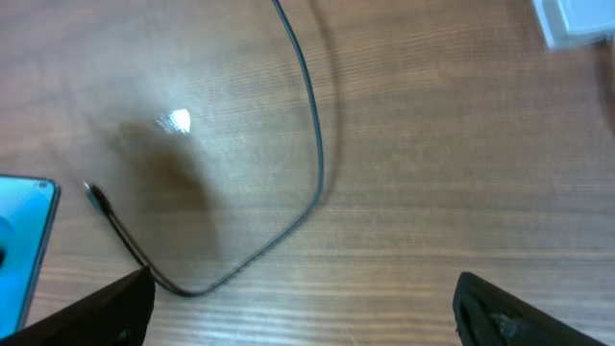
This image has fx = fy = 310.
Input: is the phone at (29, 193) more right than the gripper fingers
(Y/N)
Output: N
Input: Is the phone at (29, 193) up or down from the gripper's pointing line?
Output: down
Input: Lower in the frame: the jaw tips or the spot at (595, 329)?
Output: the spot at (595, 329)
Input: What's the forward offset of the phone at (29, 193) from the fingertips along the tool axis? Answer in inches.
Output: 4.2 inches
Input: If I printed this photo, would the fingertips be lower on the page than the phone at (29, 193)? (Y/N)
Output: Y
